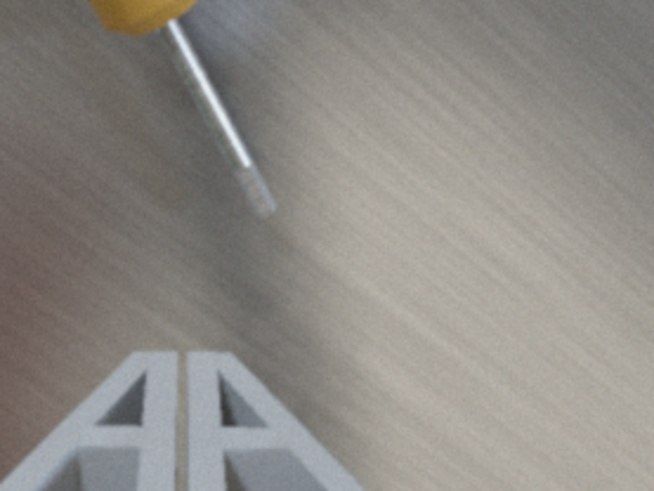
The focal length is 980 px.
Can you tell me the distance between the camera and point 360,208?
182 mm

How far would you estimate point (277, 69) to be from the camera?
16.9 cm

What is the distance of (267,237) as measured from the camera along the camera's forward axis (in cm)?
18.2

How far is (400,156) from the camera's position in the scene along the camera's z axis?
0.179 meters

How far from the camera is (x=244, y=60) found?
0.167m

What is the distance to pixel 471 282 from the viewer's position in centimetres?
19.2

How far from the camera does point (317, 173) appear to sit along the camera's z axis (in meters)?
0.178

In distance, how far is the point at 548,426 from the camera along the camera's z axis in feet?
0.688
